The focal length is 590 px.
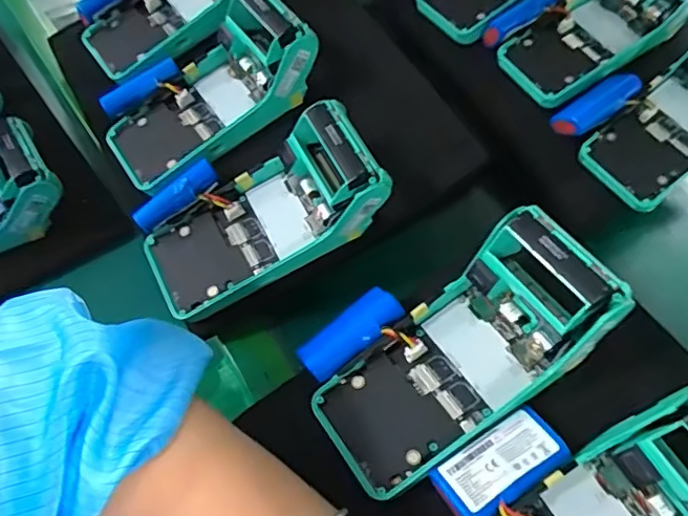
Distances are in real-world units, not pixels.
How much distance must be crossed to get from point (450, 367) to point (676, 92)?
333 mm

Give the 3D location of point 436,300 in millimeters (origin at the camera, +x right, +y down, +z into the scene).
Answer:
(55, 25, 353)

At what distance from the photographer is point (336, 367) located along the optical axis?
0.347 meters

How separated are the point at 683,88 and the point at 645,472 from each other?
1.174ft

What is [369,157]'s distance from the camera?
36.5 centimetres

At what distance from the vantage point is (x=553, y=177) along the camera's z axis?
509 millimetres

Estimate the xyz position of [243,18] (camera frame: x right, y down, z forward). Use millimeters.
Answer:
(-76, -181, 443)

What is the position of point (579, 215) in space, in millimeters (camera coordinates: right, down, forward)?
(198, -36, 505)

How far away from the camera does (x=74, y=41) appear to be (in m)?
0.503

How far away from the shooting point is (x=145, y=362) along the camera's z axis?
25.7 cm

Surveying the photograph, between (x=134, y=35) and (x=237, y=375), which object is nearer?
(x=237, y=375)

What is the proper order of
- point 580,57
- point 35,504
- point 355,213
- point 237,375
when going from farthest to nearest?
point 580,57
point 237,375
point 355,213
point 35,504

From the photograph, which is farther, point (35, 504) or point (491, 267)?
point (491, 267)

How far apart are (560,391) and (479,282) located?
0.078 metres

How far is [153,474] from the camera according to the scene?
0.239m

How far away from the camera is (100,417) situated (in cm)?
22.6

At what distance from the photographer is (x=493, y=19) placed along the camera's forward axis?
534 mm

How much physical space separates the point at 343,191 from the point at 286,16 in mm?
141

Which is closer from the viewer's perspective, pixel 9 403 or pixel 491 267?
pixel 9 403

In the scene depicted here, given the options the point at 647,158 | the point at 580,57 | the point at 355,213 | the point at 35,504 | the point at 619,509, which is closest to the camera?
the point at 35,504

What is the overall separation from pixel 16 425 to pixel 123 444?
0.041m

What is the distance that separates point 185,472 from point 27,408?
6.7cm

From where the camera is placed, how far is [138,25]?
1.615 ft
